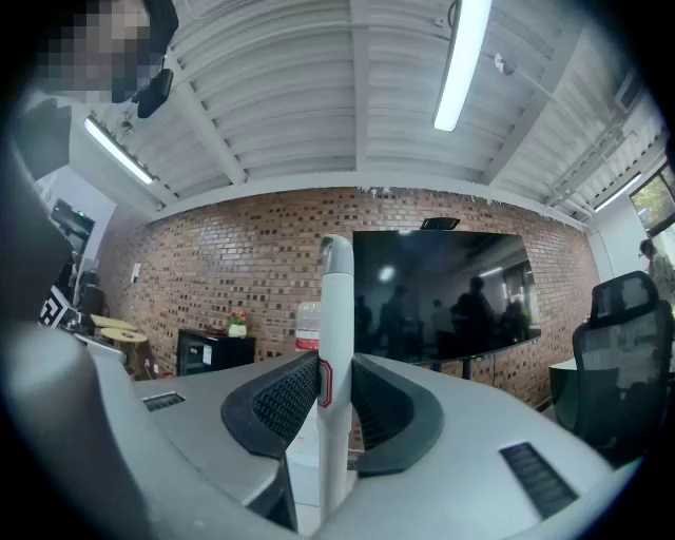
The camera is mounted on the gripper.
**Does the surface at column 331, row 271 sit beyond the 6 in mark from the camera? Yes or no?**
no

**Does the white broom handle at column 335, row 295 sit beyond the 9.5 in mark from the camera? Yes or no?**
no

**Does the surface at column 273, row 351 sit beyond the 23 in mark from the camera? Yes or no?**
yes

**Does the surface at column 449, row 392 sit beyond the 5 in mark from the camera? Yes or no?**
no

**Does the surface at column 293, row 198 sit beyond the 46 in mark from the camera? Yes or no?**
yes

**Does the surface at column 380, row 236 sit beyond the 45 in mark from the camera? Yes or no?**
no

